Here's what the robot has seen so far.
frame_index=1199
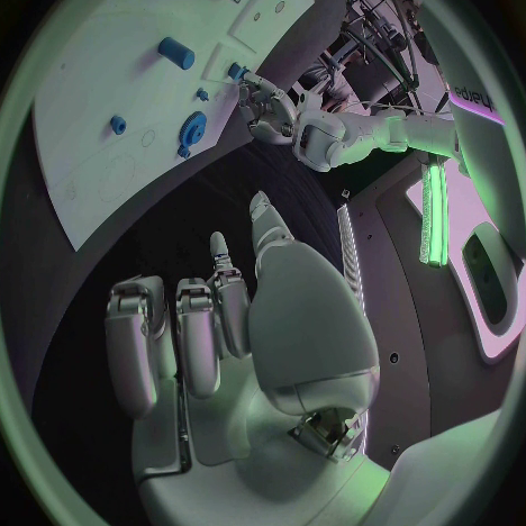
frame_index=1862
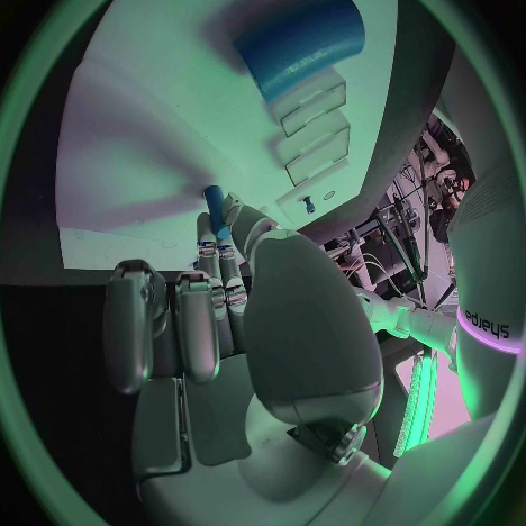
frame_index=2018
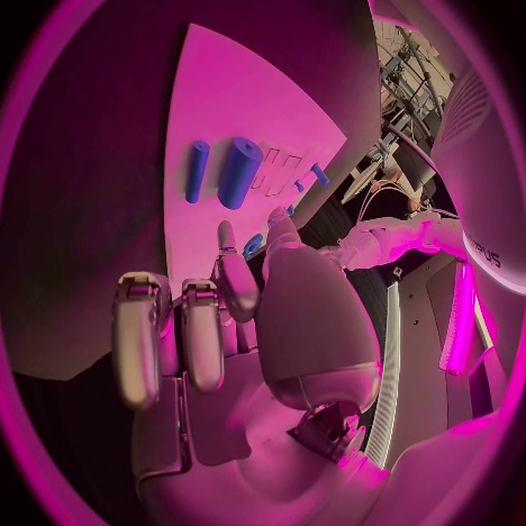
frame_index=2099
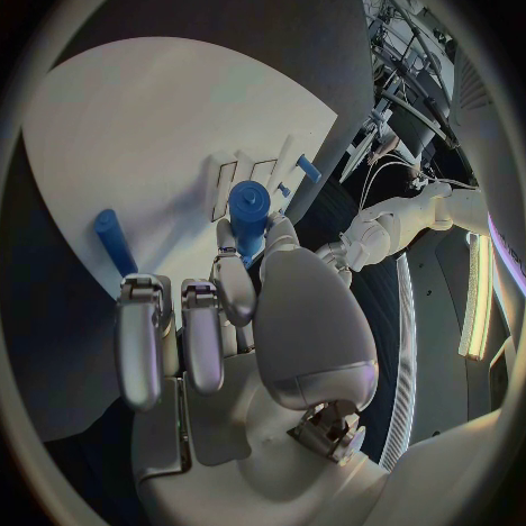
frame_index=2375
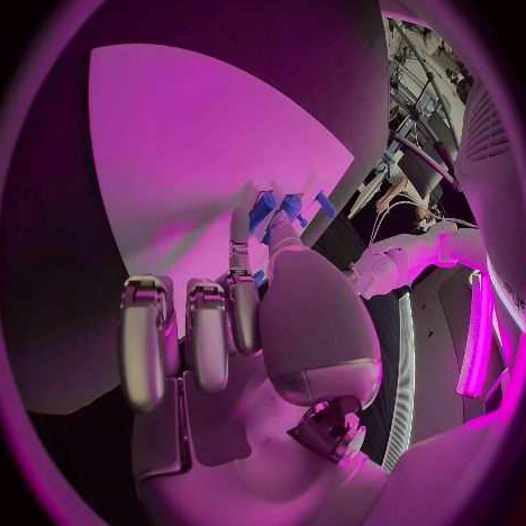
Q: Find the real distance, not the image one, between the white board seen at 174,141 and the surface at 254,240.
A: ~0.5 feet
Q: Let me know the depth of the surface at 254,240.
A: ~0.7 feet
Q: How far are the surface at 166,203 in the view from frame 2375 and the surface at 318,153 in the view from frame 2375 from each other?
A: ~0.6 feet
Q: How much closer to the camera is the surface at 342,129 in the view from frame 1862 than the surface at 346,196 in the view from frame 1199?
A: 7.9 feet
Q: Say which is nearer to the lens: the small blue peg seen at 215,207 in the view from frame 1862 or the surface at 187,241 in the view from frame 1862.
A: The small blue peg seen at 215,207 in the view from frame 1862
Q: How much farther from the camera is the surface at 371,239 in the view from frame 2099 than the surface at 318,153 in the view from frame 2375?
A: 0.4 feet
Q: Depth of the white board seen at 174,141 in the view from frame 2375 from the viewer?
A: ~0.2 feet
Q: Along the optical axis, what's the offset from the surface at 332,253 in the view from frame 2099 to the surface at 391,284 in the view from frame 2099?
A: ~4.5 feet
